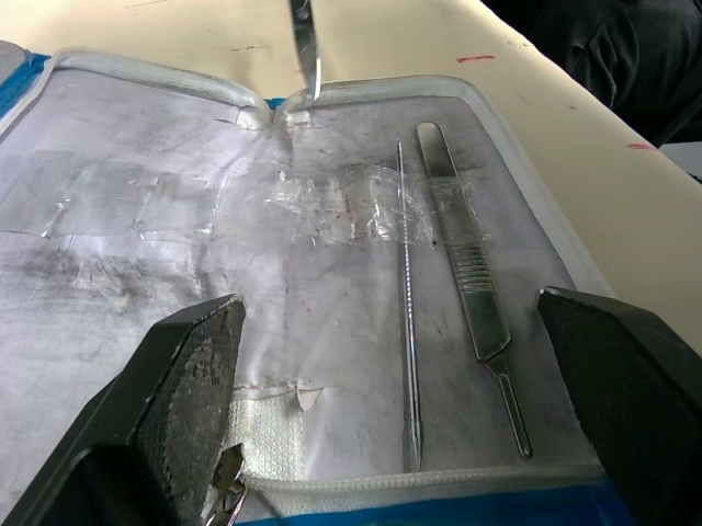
[request] What's the camera's distance to the thin probe at (x=407, y=329)?
[reply] 3.9 in.
[request] How much distance separates the camera from the point at (x=217, y=48)?
[reply] 9.4 in.
[request] What distance is the point at (x=89, y=158) from the camera at?
[reply] 5.2 in.
[request] Is it the case that the point at (x=249, y=126) lies farther from the camera than the point at (x=150, y=401)? Answer yes or no.
[reply] Yes.
